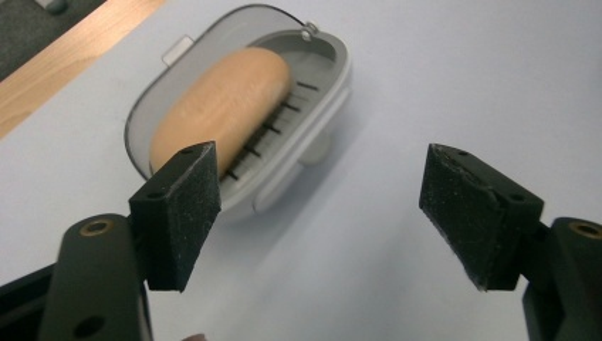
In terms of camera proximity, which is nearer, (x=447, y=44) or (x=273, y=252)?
(x=273, y=252)

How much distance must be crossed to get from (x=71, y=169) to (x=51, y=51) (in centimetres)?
12.0

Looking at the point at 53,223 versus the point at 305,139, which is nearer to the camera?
the point at 305,139

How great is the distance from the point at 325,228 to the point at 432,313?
0.080 m

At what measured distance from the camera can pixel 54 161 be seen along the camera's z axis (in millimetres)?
208

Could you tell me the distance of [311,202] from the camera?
20.1cm

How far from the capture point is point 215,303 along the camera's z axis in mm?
182

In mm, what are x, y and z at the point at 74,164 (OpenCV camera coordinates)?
(-154, -5, 207)

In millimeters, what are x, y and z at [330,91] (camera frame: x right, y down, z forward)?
(16, -44, 171)

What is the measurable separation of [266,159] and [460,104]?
154 millimetres

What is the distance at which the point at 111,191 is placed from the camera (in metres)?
0.202

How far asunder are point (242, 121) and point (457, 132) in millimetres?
151

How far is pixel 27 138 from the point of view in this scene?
0.212 meters

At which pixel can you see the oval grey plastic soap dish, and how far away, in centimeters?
(313, 134), 17.2 centimeters

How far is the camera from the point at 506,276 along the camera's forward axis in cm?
7.5

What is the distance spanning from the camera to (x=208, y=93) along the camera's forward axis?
6.60 inches

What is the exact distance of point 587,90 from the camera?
8.93 inches

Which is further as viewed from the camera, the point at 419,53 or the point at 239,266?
the point at 419,53
